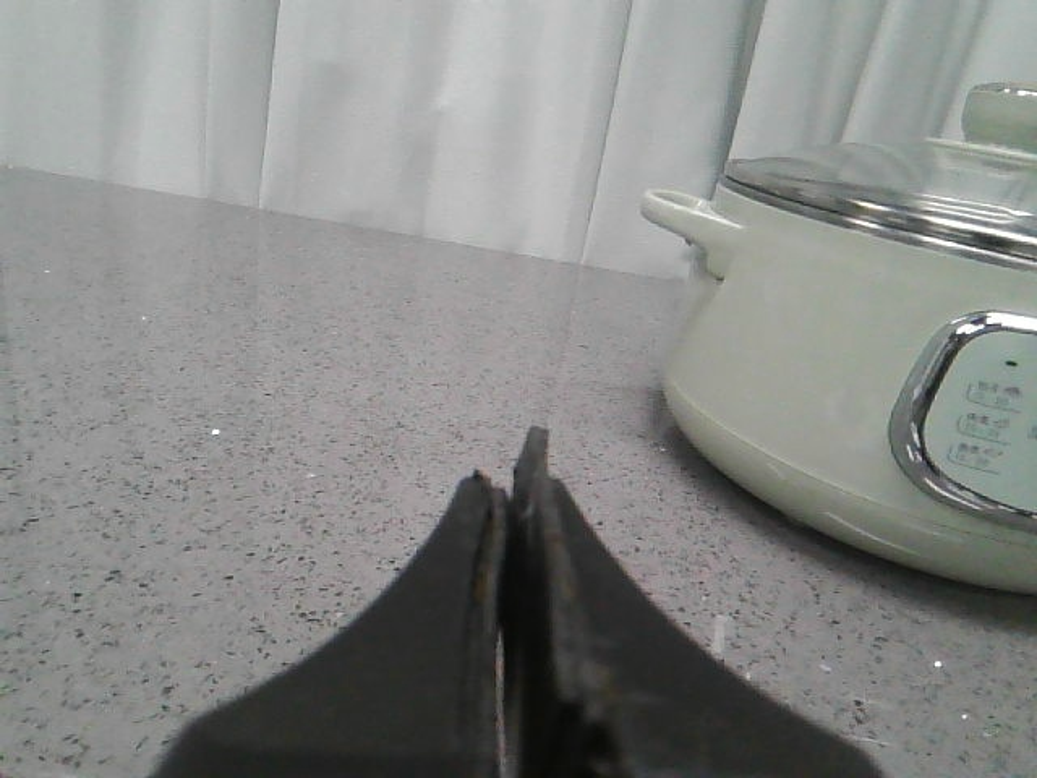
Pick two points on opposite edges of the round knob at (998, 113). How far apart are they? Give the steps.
Actual size ≈ 2.7 cm
Edges: (998, 83), (998, 146)
Size in pixels = 146 - 83 = 63 px
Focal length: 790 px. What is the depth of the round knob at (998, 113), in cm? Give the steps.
Depth = focal length * actual size / size in pixels = 790 * 2.7 / 63 = 33.9 cm
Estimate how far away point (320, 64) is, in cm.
72.5
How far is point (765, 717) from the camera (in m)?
0.062
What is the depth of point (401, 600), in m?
0.082
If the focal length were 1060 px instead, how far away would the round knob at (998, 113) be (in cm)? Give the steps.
Depth = focal length * actual size / size in pixels = 1060 * 2.7 / 63 = 45.4 cm
